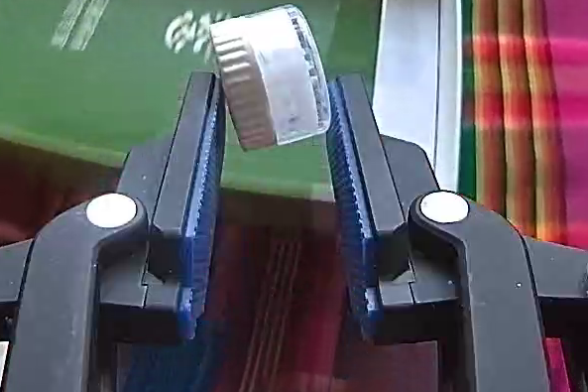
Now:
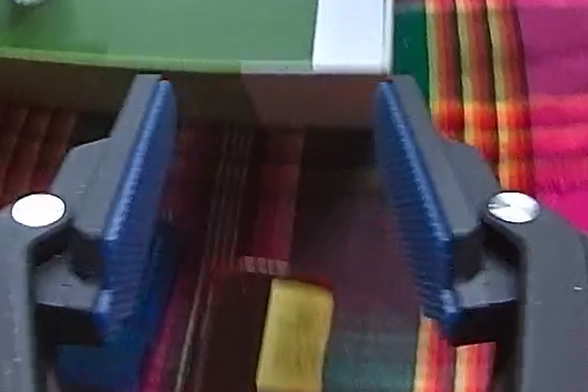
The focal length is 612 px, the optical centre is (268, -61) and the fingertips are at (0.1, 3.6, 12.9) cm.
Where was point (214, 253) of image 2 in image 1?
[258, 358]
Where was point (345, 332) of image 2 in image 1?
out of view
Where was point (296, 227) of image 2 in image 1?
[342, 338]
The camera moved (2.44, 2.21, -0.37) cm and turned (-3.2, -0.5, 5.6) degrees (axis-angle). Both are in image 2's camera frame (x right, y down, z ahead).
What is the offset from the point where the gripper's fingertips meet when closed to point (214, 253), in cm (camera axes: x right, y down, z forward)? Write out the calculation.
Match in image 1: (258, 358)
Lens distortion: too large to triangulate
Depth ≈ 15.4 cm
Right of the camera ≈ -1.5 cm
Down from the camera ≈ 8.7 cm
Offset = (right, down, depth) - fingertips = (-1.5, 8.7, 15.4) - (0.1, 3.6, 12.9) = (-1.6, 5.1, 2.5) cm
Between the fingers? no
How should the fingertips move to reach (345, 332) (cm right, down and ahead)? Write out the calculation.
Match in image 1: out of view, so can't triangulate
Depth ≈ 13.3 cm
Right of the camera ≈ 2.0 cm
Down from the camera ≈ 10.1 cm
Offset = (right, down, depth) - fingertips = (2.0, 10.1, 13.3) - (0.1, 3.6, 12.9) = (1.9, 6.5, 0.4) cm
Between the fingers? no
